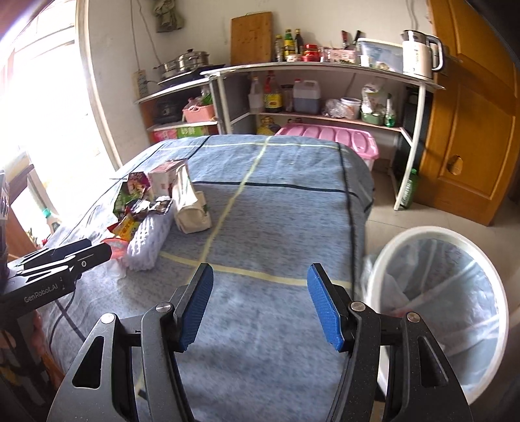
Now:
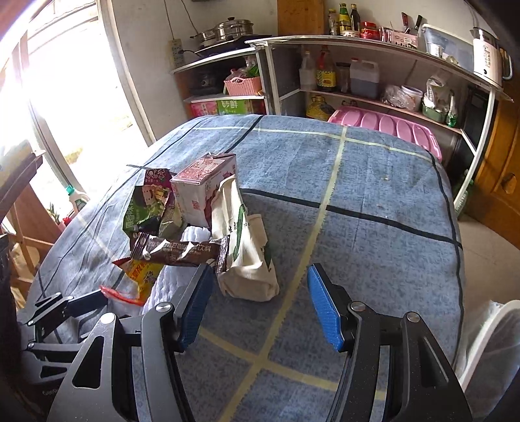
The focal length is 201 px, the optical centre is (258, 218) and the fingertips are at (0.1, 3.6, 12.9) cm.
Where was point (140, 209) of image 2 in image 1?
[125, 197]
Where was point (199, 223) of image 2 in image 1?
[165, 195]
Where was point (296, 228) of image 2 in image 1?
[224, 195]
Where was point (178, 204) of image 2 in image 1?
[152, 188]
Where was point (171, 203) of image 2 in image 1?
[146, 192]
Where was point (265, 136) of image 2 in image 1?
[210, 150]
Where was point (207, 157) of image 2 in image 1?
[169, 161]
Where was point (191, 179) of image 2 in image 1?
[160, 171]
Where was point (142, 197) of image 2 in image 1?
[127, 189]
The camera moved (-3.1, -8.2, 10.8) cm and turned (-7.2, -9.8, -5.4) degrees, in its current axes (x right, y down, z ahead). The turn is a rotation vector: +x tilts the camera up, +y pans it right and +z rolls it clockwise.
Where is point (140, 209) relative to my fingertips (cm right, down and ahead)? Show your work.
Same point in image 1: (125, 197)
Lens distortion: too large to triangulate
Depth ~ 20.4 cm
Right of the camera ~ -13.7 cm
Down from the camera ~ -1.0 cm
From the fingertips = (right, down, depth) - fingertips = (-13.7, -1.0, 20.4) - (0.1, 3.6, 12.9) = (-13.8, -4.6, 7.5) cm
If I closed now, would that point be between the fingertips? no
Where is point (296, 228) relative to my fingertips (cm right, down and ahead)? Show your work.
Same point in image 1: (224, 195)
Lens distortion: small
With the camera's turn undone = (224, 195) rotated by (7.2, 9.8, 5.4) degrees = (262, 168)
Shift in y = 168 - 228 = -60 px
Pixels from centre = 168 - 218 = -50 px
Depth = (focal length * move down - pixels from centre * move ahead) / shift = (201 * (-8.2) - (-50) * 10.8) / (-60) = (-1648.2 - (-540)) / (-60) = -1108.2 / (-60) = 18.5 cm
Right of the camera = (x - centre x) * depth / focal length = (296 - 258) * 18.5 / 201 = 3.5 cm
Down from the camera = (y - centre y) * depth / focal length = (228 - 218) * 18.5 / 201 = 0.9 cm
From the fingertips = (right, down, depth) - fingertips = (3.5, 0.9, 18.5) - (0.1, 3.6, 12.9) = (3.4, -2.7, 5.6) cm
If I closed now, would that point be between the fingertips? no
